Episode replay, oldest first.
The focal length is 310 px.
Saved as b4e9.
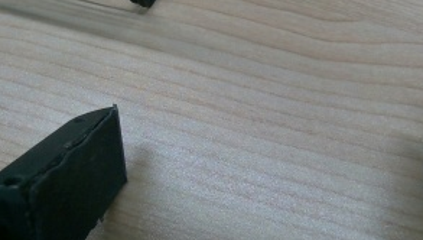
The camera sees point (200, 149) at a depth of 4.0 inches.
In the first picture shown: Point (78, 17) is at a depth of 5.0 inches.
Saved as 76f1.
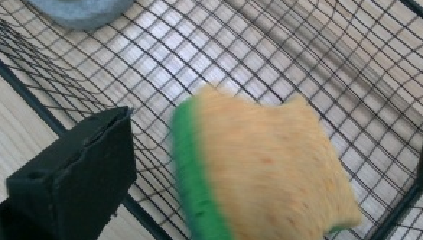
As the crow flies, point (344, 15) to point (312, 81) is 2.1 inches.
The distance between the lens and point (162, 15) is 8.7 inches.
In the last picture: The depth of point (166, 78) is 8.3 inches.
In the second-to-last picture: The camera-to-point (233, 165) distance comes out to 3.9 inches.
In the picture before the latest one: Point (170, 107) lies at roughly 4.3 inches from the camera.
